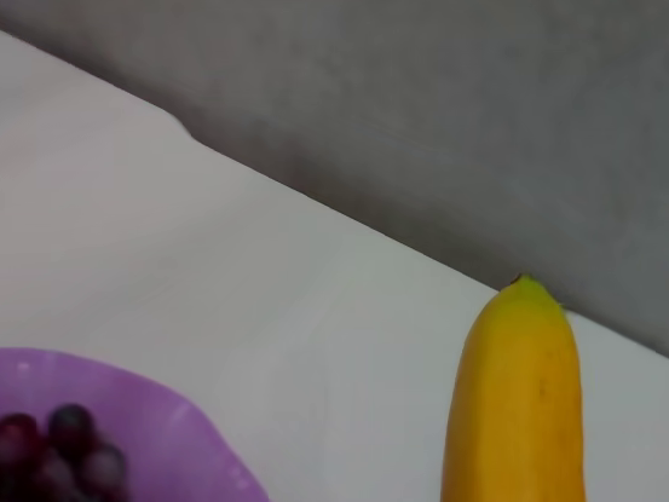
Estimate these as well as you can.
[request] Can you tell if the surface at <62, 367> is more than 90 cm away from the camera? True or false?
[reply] false
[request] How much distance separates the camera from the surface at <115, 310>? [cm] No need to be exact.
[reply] 46 cm
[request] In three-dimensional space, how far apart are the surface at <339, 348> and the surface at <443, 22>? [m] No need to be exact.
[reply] 0.27 m
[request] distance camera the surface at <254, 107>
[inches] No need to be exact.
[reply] 27 in
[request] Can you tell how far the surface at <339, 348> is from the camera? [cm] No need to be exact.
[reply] 49 cm
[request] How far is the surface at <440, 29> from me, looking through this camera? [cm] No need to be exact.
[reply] 58 cm
